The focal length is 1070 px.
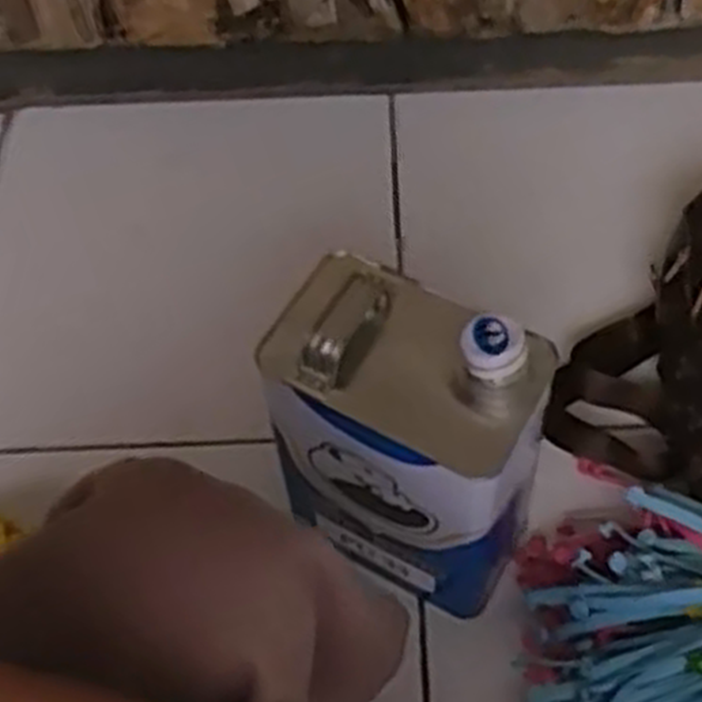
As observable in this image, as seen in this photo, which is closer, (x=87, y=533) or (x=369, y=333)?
(x=87, y=533)

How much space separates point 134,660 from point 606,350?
23.25 inches

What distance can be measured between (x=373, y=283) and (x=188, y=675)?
0.320 metres

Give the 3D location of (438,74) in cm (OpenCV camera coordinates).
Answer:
(8.8, -27.7, 104.7)

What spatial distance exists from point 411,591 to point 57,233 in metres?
0.587

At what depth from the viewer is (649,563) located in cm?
74.8

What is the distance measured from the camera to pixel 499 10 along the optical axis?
3.274 feet

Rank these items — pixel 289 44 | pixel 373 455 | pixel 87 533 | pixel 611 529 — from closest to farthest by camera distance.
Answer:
pixel 87 533 → pixel 373 455 → pixel 611 529 → pixel 289 44

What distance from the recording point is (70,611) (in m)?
0.396

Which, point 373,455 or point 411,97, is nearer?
point 373,455

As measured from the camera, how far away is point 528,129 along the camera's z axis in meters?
1.058

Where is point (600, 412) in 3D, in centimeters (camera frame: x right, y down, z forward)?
(20.4, 5.0, 87.2)

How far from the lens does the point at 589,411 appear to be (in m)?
0.874

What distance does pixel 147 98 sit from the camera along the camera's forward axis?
42.09 inches

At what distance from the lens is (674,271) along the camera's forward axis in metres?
0.851

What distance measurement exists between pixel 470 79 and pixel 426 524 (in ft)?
1.735

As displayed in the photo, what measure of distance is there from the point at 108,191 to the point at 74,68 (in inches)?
5.53

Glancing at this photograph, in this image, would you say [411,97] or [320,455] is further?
[411,97]

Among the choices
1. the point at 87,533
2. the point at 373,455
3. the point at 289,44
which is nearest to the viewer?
the point at 87,533

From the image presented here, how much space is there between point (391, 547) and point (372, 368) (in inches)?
5.34

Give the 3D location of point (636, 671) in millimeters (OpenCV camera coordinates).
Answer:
(186, 207, 711)

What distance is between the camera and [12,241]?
1150 millimetres

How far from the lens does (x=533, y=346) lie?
632 millimetres
